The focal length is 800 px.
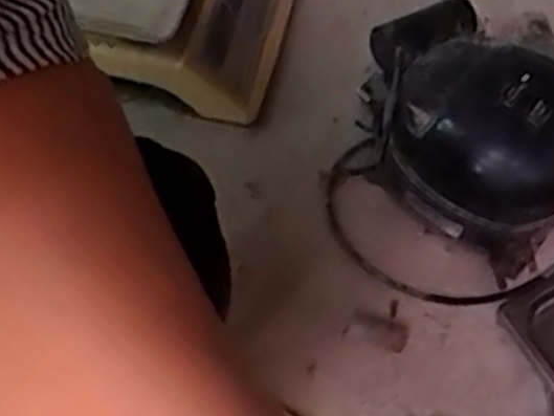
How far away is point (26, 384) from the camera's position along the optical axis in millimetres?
207

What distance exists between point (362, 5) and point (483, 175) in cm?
38.3

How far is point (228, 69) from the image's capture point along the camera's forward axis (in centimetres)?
84.6

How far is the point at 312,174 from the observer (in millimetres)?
792

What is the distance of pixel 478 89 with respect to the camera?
0.659 meters

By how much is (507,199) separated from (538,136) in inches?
2.18

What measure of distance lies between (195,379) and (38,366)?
0.042 m

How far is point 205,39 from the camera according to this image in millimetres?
846

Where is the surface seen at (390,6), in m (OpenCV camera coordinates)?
(0.134, -0.232, 0.954)

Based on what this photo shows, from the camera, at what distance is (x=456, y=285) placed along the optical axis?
80.2cm

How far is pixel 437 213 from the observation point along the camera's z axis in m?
0.711

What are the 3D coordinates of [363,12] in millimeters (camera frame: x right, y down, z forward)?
(104, -227, 961)

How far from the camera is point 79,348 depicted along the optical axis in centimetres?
19.9

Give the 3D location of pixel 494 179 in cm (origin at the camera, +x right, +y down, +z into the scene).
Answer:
(17.7, -2.2, 64.5)

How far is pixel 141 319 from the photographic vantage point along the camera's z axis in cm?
20.0
